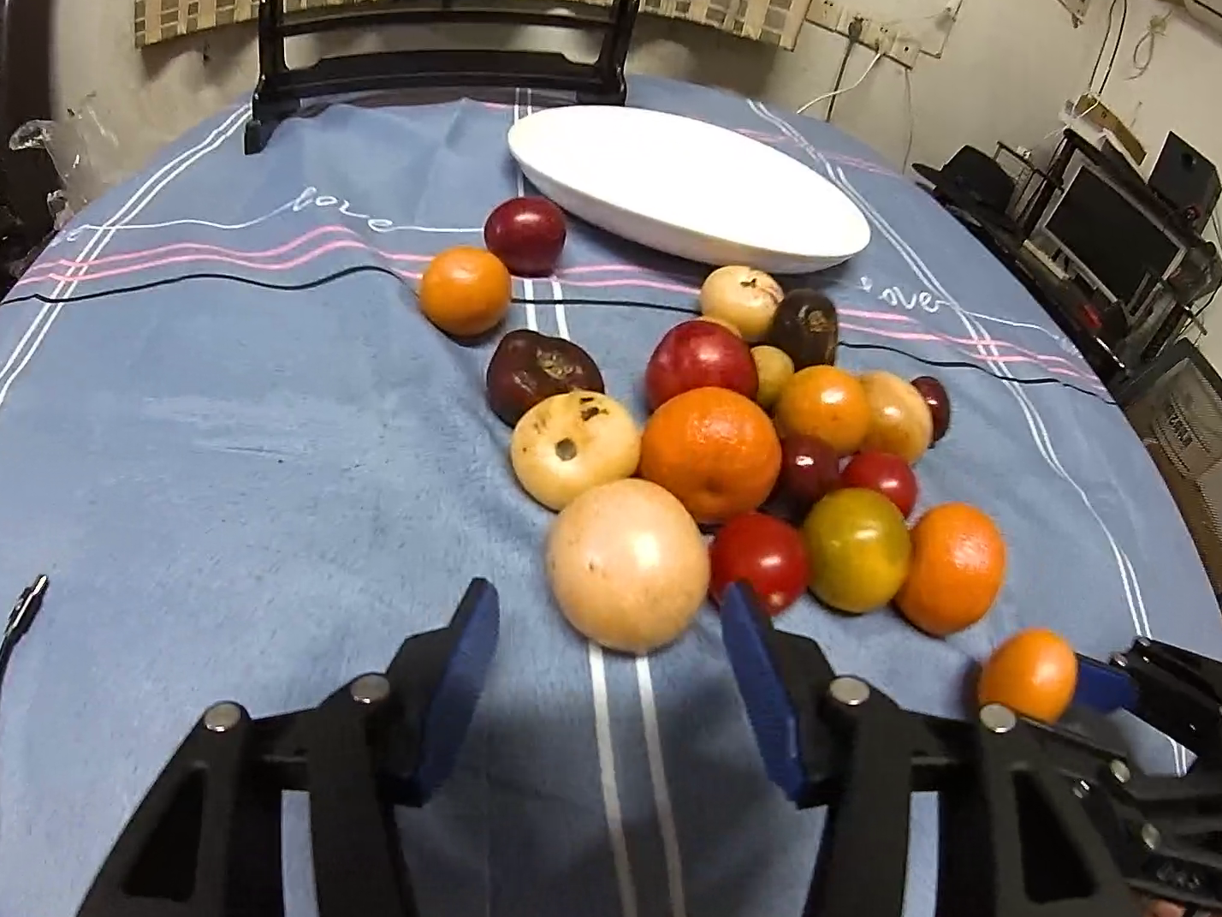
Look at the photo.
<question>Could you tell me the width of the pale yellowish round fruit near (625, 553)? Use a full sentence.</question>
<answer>For the pale yellowish round fruit near (625, 553), the width is 4.0 cm.</answer>
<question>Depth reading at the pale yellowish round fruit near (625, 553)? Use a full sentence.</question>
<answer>The distance from the camera to the pale yellowish round fruit near (625, 553) comes out to 12.5 cm.</answer>
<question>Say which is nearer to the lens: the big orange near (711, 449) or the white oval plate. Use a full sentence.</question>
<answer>Of the two, the big orange near (711, 449) and the white oval plate, the one nearest the camera is the big orange.</answer>
